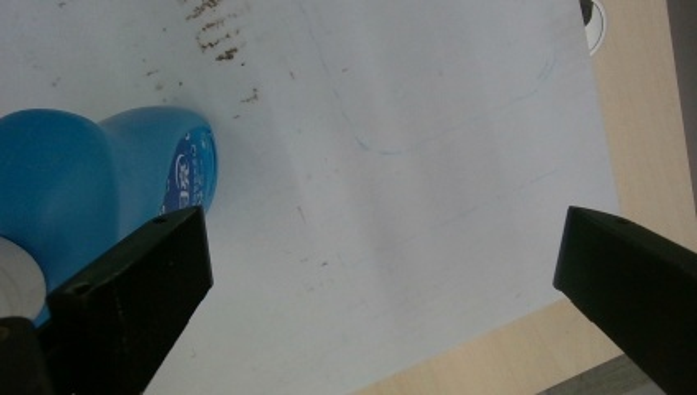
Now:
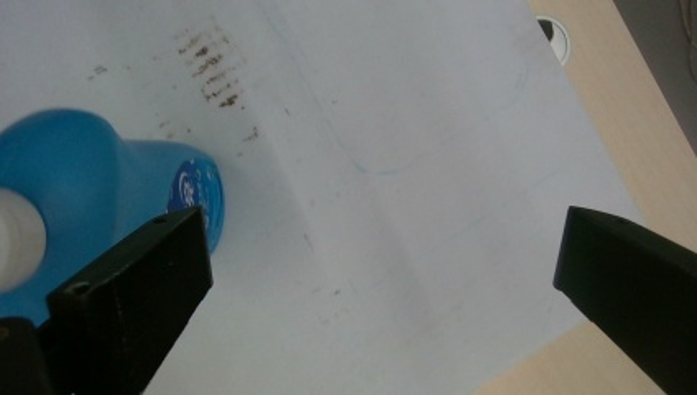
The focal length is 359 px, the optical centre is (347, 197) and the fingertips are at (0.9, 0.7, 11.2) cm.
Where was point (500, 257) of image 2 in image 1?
[485, 246]
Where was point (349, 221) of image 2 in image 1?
[344, 198]
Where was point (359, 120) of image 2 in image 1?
[368, 94]
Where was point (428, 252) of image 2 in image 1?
[417, 235]
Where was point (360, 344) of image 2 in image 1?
[341, 311]
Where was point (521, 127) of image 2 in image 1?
[534, 120]
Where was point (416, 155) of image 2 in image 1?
[422, 138]
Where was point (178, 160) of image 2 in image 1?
[174, 140]
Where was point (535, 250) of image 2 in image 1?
[518, 243]
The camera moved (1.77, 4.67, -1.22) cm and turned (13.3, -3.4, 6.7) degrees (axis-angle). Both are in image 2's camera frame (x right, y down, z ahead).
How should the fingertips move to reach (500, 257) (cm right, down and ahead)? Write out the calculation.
Match in image 1: (485, 246)
Lens distortion: small
With the camera's turn undone = (485, 246) rotated by (-13.3, 3.4, -6.7) degrees = (529, 318)
Disparity in y = 318 - 257 = 61 px
Pixels from centre = 318 - 197 = 121 px
Depth = (focal length · move down - pixels from centre · move ahead) / disparity = (359 · 4.67 - 121 · (-1.22)) / 61 = (1676.53 - (-147.62)) / 61 = 1824.15 / 61 = 29.9 cm
Right of the camera = (x - centre x) · depth / focal length = (500 - 347) · 29.9 / 359 = 12.7 cm
Down from the camera = (y - centre y) · depth / focal length = (257 - 197) · 29.9 / 359 = 5.0 cm
From the fingertips = (right, down, depth) - fingertips = (12.7, 5.0, 29.9) - (0.9, 0.7, 11.2) = (11.8, 4.3, 18.7) cm
Would closing now pinch that exact spot? no
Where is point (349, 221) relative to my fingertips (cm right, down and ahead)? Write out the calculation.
Match in image 1: (344, 198)
Lens distortion: small
With the camera's turn undone = (344, 198) rotated by (-13.3, 3.4, -6.7) degrees = (371, 282)
Disparity in y = 282 - 221 = 61 px
Pixels from centre = 282 - 197 = 85 px
Depth = (focal length · move down - pixels from centre · move ahead) / disparity = (359 · 4.67 - 85 · (-1.22)) / 61 = (1676.53 - (-103.7)) / 61 = 1780.23 / 61 = 29.2 cm
Right of the camera = (x - centre x) · depth / focal length = (349 - 347) · 29.2 / 359 = 0.2 cm
Down from the camera = (y - centre y) · depth / focal length = (221 - 197) · 29.2 / 359 = 2.0 cm
From the fingertips = (right, down, depth) - fingertips = (0.2, 2.0, 29.2) - (0.9, 0.7, 11.2) = (-0.7, 1.3, 18.0) cm
Would closing now pinch that exact spot? no
